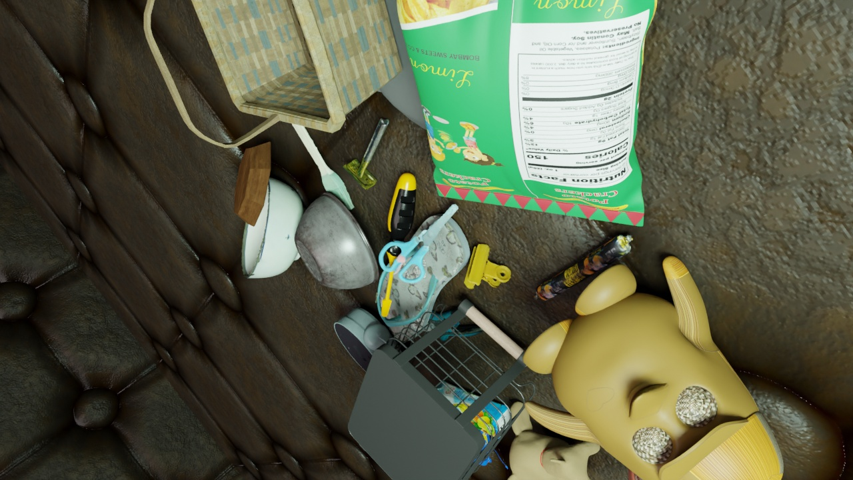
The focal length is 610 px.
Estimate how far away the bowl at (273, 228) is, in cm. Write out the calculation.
Edge pixels: (272, 177), (264, 278)
Physical size across the line of sight ≈ 15.1 cm
Size in the image = sqrt((272 - 264)^2 + (278 - 177)^2) = 101 px
Depth = focal length * physical size / size in the image = 610 * 15.1 / 101 = 91.2 cm
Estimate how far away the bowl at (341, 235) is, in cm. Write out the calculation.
Edge pixels: (314, 200), (367, 285)
Physical size across the line of sight ≈ 13.9 cm
Size in the image = sqrt((367 - 314)^2 + (285 - 200)^2) = 100 px
Depth = focal length * physical size / size in the image = 610 * 13.9 / 100 = 84.8 cm
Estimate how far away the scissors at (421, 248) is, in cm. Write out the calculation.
Edge pixels: (454, 203), (414, 283)
Physical size across the line of sight ≈ 10.4 cm
Size in the image = sqrt((454 - 414)^2 + (283 - 203)^2) = 89 px
Depth = focal length * physical size / size in the image = 610 * 10.4 / 89 = 71.3 cm
